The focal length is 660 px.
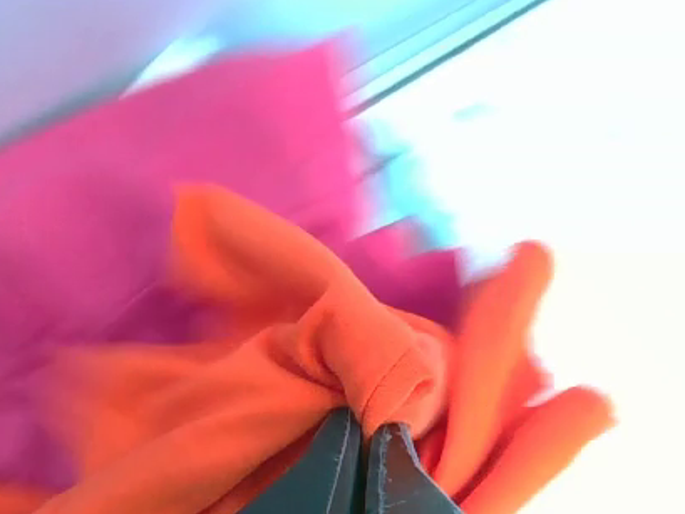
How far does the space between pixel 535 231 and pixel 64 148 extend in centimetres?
30.8

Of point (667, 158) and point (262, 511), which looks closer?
point (262, 511)

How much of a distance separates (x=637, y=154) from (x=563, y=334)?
163 millimetres

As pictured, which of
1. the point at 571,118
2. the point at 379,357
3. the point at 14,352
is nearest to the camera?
the point at 379,357

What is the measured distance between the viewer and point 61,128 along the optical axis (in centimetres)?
29.1

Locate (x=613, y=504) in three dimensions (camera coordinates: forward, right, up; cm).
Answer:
(43.1, 19.1, -17.5)

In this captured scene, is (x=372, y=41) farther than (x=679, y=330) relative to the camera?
No

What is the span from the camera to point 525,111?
48.0 cm

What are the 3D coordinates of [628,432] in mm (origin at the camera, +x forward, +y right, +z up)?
(447, 208, -127)

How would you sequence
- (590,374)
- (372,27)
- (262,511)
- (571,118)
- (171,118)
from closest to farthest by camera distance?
(262,511) → (171,118) → (372,27) → (590,374) → (571,118)

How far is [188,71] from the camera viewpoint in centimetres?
30.7

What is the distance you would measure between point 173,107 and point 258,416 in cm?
19.8

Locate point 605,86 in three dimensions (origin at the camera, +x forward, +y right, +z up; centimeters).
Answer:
(50.6, 20.7, 13.4)

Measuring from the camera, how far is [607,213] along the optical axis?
481 millimetres

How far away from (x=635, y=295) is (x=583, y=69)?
0.180 meters

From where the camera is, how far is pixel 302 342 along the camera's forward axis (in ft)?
0.476

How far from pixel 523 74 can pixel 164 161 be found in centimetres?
29.9

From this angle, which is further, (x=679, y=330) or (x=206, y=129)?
(x=679, y=330)

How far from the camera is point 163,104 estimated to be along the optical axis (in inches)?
11.91

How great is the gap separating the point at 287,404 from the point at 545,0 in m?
0.464

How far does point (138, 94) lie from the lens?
0.988ft

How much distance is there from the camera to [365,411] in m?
0.130

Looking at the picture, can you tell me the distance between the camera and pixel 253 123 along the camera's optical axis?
0.309 m
